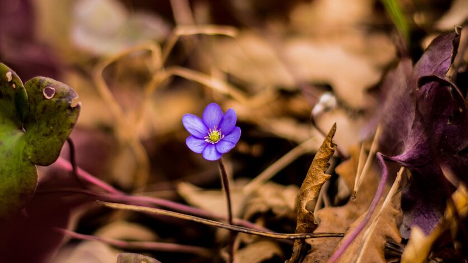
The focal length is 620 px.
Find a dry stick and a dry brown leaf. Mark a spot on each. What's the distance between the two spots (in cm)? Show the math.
Dry stick: pixel (219, 224), depth ~ 25.0 cm
Dry brown leaf: pixel (302, 201), depth ~ 24.5 cm
Gap in the image plane ~ 3.4 cm
Depth gap = 25.0 - 24.5 = 0.5 cm
Straight-line distance = sqrt(gap in the image plane**2 + depth gap**2) = sqrt(3.4**2 + 0.5**2) = 3.4 cm
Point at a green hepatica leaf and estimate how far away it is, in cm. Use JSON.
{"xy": [7, 137], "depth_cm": 26.2}
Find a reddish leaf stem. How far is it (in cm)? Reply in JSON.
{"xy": [145, 199], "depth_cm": 28.8}
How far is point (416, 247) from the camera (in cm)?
21.4
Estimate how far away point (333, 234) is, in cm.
24.4
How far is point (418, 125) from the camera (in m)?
0.25
